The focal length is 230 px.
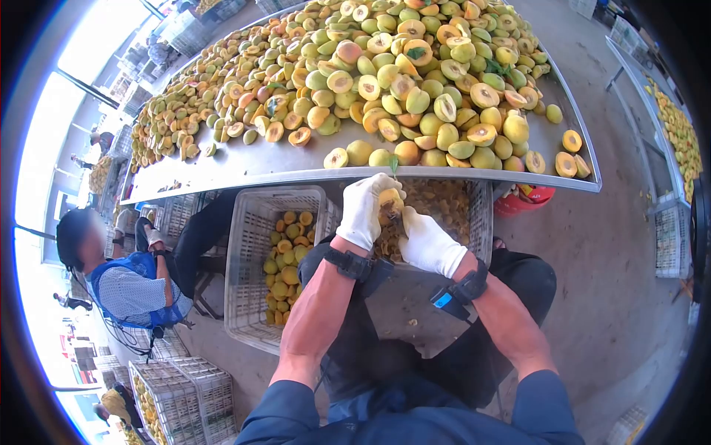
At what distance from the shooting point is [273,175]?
51.3 cm

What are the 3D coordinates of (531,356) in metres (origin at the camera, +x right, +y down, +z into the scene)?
(0.247, 0.186, 0.225)

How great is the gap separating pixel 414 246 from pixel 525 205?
50.3 centimetres

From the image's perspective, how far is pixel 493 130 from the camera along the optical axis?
365 millimetres

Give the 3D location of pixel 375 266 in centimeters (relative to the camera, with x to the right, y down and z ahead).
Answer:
(2.0, 5.8, 35.7)

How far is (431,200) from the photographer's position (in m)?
0.745

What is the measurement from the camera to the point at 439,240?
320 mm

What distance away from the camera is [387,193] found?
14.22 inches

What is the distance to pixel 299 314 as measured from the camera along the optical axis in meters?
0.320

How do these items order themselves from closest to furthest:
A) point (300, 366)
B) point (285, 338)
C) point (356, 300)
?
1. point (300, 366)
2. point (285, 338)
3. point (356, 300)

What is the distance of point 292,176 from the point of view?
485 millimetres

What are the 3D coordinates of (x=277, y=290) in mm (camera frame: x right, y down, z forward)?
(-316, 226, 784)

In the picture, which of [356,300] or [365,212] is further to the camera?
[356,300]

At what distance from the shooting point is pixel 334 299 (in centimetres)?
33.0

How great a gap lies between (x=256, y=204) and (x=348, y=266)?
61.8cm

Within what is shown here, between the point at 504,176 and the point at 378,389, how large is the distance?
496 mm

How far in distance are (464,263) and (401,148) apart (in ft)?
0.883

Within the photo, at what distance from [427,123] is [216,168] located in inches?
25.18

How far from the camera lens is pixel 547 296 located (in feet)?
0.926

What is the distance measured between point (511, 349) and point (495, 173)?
1.041 feet

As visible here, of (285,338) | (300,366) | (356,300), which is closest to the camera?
(300,366)

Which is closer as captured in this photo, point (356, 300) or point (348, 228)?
point (348, 228)
